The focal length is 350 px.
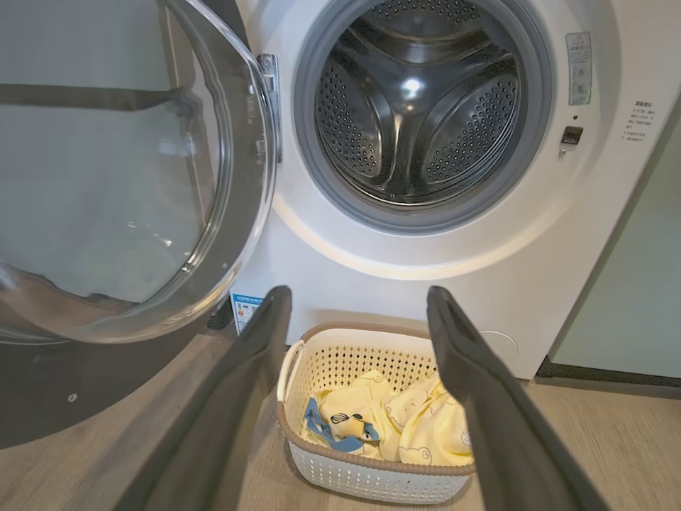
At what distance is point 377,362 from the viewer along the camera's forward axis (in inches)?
24.90

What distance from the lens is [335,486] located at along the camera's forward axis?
0.484 meters

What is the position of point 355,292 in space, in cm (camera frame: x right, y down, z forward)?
(2.8, 6.6, 61.1)

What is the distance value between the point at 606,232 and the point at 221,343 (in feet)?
2.412

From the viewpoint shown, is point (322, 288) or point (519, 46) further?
point (322, 288)

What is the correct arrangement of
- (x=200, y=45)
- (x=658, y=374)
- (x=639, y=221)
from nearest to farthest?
(x=200, y=45) → (x=639, y=221) → (x=658, y=374)

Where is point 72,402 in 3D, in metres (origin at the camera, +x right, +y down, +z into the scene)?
(-0.222, 0.122, 0.296)

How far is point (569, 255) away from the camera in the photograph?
49.6cm

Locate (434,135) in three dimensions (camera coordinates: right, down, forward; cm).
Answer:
(12.8, -16.2, 46.5)

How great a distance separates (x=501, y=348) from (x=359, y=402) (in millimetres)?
278

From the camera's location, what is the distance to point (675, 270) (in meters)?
0.477

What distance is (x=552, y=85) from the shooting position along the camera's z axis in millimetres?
396

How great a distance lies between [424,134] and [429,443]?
1.327 feet

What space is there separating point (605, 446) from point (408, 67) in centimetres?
70.1

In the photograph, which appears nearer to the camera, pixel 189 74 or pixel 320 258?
pixel 189 74

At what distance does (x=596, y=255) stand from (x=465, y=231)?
0.192 meters

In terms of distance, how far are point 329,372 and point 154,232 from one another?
0.412 m

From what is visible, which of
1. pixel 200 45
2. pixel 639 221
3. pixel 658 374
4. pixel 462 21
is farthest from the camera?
pixel 658 374

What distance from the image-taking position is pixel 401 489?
443mm

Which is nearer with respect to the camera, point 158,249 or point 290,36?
point 158,249

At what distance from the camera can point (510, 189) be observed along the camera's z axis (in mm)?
479

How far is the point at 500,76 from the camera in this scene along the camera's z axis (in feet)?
1.313

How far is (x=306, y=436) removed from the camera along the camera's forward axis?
0.544 meters
